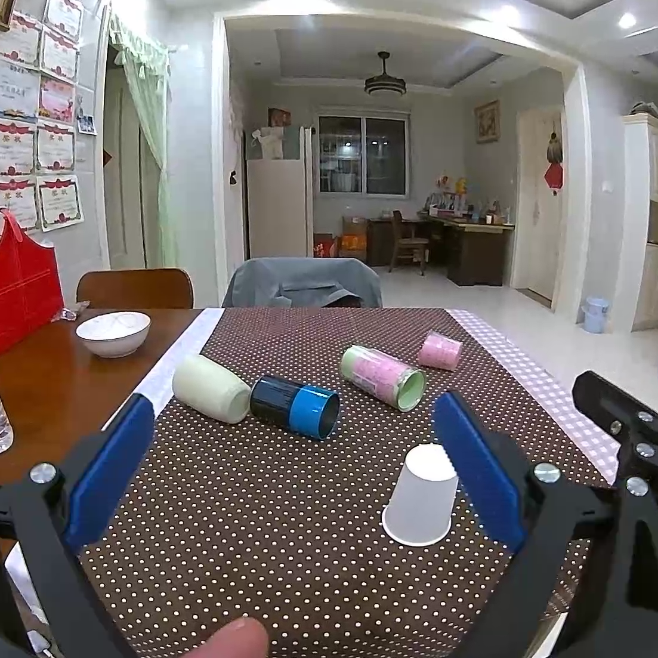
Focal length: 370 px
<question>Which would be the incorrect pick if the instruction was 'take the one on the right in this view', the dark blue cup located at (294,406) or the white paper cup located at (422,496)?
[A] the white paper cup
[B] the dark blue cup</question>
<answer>B</answer>
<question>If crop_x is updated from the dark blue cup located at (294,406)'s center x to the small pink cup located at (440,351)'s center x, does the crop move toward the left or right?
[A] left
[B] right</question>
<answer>B</answer>
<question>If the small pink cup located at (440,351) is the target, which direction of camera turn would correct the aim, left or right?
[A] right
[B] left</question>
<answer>A</answer>
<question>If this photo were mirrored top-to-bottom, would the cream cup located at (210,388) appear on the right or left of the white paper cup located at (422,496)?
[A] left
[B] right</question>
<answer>A</answer>
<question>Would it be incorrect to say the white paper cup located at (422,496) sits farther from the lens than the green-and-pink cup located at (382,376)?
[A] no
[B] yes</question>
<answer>B</answer>
